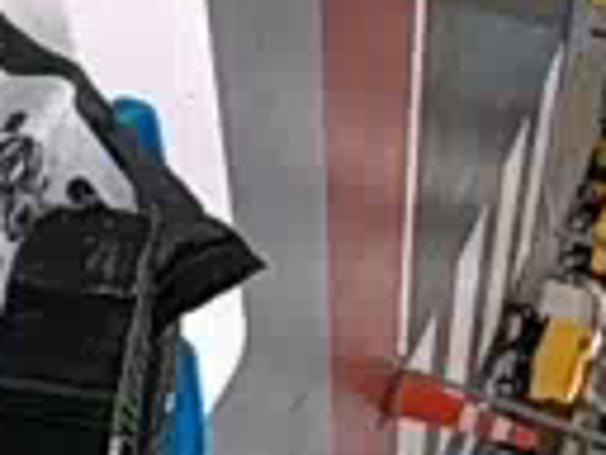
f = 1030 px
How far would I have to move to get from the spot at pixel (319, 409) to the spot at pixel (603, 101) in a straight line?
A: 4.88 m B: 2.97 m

A

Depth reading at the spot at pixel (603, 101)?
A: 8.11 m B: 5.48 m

A

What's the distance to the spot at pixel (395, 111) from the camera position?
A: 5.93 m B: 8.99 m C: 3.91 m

C

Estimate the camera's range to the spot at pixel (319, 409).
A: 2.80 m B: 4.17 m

B

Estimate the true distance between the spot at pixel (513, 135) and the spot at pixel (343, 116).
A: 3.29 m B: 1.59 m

A

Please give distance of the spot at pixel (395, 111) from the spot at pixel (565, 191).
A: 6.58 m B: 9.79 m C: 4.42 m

C

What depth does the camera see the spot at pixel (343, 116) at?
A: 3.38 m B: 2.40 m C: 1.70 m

A

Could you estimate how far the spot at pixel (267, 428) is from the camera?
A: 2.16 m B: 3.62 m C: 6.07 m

B

